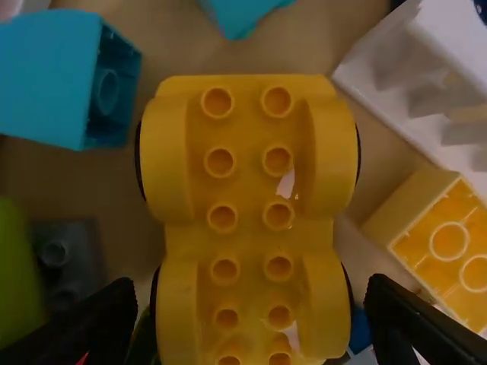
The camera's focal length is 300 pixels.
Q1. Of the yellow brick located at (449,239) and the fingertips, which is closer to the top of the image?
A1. the yellow brick located at (449,239)

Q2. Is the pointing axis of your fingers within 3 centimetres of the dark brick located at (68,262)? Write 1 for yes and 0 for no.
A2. 0

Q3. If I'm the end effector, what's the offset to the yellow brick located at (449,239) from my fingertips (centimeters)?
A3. 6.5 to the right, then 1.4 up, then 0.9 forward

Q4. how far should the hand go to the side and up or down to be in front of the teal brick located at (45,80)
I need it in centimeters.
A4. 4.9 to the left, then 6.4 up

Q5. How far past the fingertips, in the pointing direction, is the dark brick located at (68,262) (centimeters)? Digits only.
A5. 0.8

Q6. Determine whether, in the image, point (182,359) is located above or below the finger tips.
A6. below

